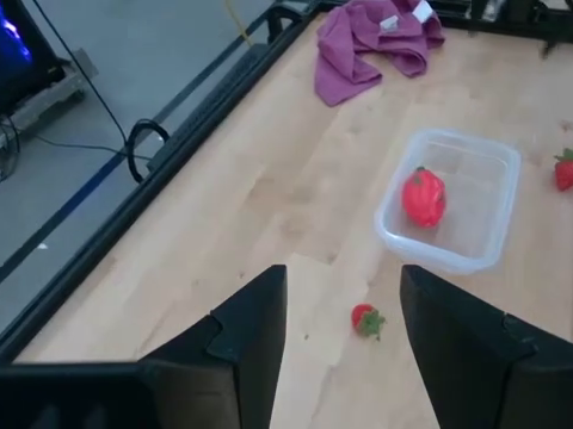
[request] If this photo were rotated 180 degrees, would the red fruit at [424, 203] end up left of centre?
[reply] Yes
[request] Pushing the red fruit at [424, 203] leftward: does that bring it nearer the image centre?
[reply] Yes
